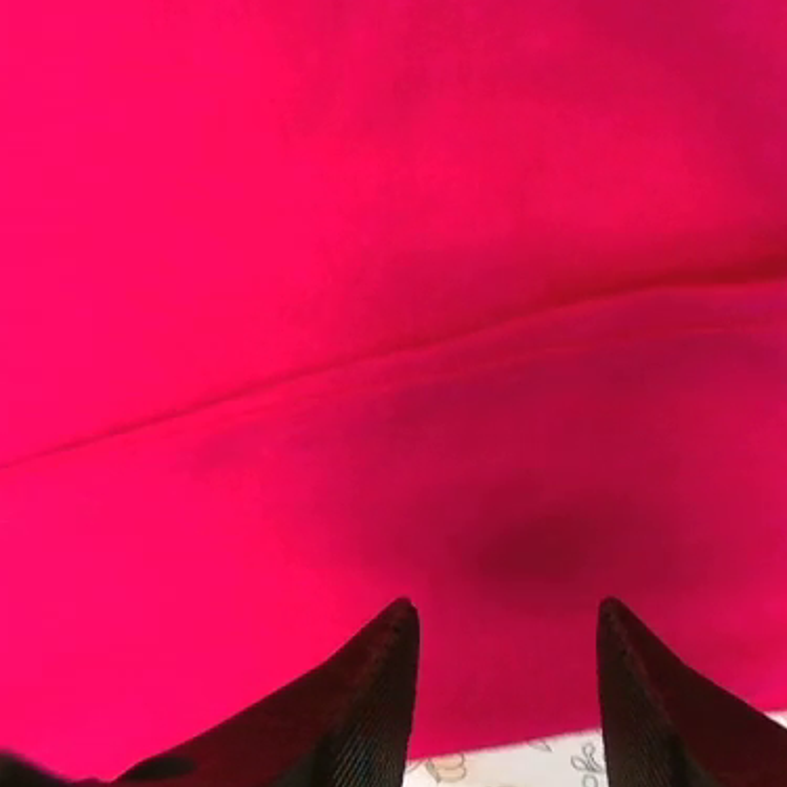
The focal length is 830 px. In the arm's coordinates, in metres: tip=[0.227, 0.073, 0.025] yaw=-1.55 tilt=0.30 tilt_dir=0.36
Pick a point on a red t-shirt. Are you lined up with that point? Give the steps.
Red t-shirt: at (267, 317)
Spot straight below the gripper: (513, 568)
Gap right in the picture: about -0.041 m
Gap up in the picture: about 0.049 m
Picture right, in the arm's axes = (cos(yaw), sin(yaw)) = (cos(-1.55), sin(-1.55)) = (0.021, -1.000)
Picture up, in the arm's axes = (-sin(yaw), cos(yaw)) = (1.000, 0.021)
Move = gap right * picture right + gap up * picture up = -0.041 * (0.021, -1.000) + 0.049 * (1.000, 0.021) = (0.048, 0.042) m
Goal = tip + move = (0.227, 0.073) + (0.048, 0.042) = (0.275, 0.115) m
Length of the move = sqrt(0.048^2 + 0.042^2) = 0.064 m
Lined up (within 0.02 m)? 0.064 >= 0.02, so no
